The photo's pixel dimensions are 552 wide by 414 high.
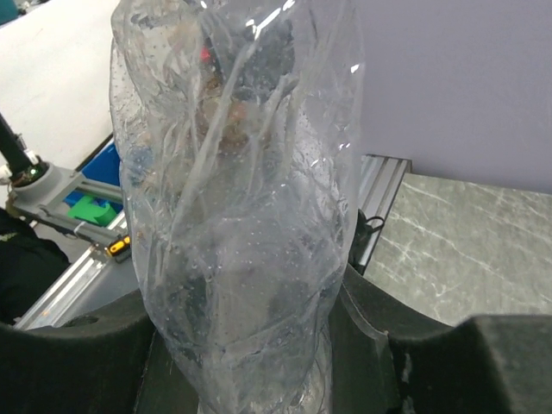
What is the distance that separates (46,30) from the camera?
2.228 meters

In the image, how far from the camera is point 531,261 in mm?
574

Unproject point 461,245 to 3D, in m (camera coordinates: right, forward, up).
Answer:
(0.313, 0.625, -0.065)

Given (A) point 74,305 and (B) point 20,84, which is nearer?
(A) point 74,305

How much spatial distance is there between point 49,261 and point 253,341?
1024 millimetres

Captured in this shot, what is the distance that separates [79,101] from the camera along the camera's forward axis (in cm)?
248.7

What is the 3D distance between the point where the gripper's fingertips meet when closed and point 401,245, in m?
0.554

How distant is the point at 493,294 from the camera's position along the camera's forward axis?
0.554 m

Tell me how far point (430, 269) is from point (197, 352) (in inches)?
23.48

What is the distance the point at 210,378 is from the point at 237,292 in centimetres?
2.2

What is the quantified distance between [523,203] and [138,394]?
2.440 feet

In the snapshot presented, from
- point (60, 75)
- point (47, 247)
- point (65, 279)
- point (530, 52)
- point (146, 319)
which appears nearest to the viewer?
point (146, 319)

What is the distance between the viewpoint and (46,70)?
89.14 inches

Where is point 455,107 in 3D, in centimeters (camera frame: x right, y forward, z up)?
(31.6, 64.9, 17.5)

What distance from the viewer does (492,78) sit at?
1.921ft

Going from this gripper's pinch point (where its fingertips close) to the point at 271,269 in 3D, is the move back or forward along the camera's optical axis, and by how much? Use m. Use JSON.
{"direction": "back", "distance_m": 0.070}

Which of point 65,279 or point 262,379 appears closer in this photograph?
point 262,379

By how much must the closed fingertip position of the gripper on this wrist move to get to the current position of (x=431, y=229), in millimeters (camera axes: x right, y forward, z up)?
(280, 510, -23)

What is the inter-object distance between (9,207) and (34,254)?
0.149 metres

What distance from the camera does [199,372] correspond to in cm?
8.3

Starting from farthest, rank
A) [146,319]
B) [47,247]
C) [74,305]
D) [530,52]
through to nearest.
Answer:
[47,247] → [74,305] → [530,52] → [146,319]

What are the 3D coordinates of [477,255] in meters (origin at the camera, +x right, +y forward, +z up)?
(0.330, 0.604, -0.080)

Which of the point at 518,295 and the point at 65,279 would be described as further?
the point at 65,279

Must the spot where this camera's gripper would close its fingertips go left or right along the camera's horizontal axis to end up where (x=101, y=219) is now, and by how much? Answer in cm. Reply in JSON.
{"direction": "left", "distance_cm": 41.0}

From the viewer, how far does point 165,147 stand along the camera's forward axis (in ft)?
0.247

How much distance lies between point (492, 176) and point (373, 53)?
32.9 cm

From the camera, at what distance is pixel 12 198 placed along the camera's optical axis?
0.950 m
